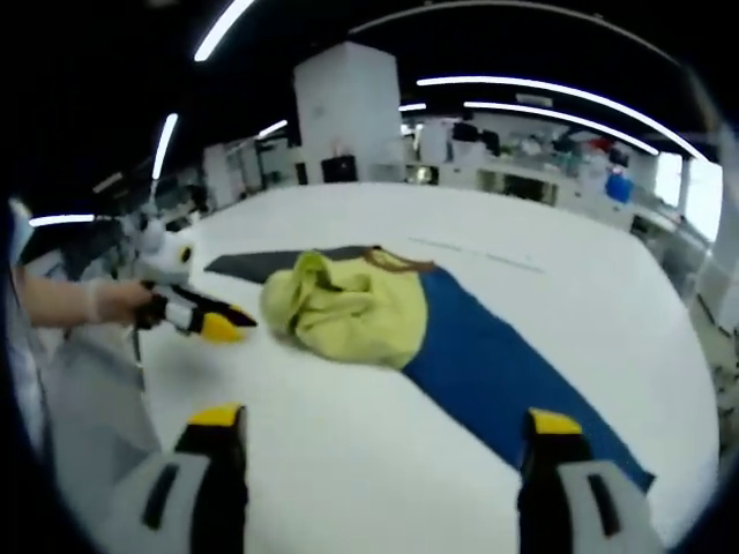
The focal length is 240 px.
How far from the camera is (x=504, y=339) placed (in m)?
0.256

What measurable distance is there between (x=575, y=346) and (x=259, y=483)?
0.377 m

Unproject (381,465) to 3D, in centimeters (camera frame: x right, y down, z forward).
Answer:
(0.1, 13.7, 16.4)

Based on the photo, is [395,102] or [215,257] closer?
[215,257]

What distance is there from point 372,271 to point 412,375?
8.41 inches

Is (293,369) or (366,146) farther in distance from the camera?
(366,146)

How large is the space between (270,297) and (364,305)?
0.121m

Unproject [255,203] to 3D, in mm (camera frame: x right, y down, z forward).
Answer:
(-764, -582, 1270)

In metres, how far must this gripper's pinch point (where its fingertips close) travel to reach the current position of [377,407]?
0.098

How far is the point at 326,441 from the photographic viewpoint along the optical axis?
0.185 metres

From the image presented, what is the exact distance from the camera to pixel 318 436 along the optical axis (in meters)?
0.189

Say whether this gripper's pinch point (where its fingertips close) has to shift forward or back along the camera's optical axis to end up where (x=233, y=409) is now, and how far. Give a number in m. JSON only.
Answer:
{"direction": "back", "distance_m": 0.044}

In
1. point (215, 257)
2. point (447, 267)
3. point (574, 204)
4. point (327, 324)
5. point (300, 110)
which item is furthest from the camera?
point (300, 110)

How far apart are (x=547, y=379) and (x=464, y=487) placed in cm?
14.3

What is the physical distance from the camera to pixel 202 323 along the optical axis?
0.208m

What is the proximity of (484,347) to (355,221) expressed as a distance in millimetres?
533

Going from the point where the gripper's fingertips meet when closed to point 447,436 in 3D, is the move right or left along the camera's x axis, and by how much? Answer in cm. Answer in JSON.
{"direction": "right", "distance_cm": 4.7}

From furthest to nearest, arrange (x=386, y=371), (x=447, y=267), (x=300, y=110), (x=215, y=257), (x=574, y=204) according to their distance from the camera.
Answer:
(x=300, y=110) → (x=574, y=204) → (x=215, y=257) → (x=447, y=267) → (x=386, y=371)

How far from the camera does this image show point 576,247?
0.450 metres

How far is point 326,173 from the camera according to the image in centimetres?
256.8

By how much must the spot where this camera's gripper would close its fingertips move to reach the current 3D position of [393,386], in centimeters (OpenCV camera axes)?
(0.2, 3.2, 10.3)

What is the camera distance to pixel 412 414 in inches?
7.93

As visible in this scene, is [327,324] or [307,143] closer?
[327,324]

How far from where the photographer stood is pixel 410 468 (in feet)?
0.525

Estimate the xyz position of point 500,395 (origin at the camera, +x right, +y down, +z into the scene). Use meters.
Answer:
(0.116, 0.094, 0.199)

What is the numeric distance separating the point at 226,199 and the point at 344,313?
6.018 metres

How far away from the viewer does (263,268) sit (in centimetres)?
46.6
